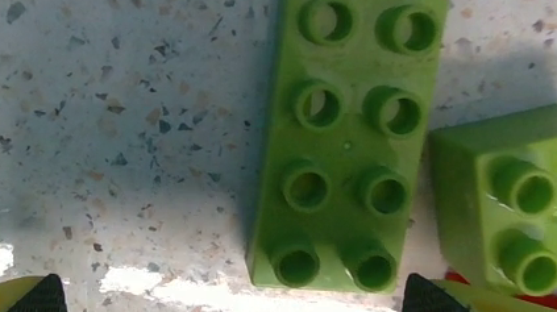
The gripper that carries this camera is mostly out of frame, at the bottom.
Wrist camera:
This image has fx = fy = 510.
Input: What distance is the square lime brick at pixel x=537, y=203 from the robot's fingertips?
Output: 6.0 centimeters
Input: What distance is the long lime brick at pixel x=346, y=149 from the robot's fingertips?
Output: 3.6 centimeters
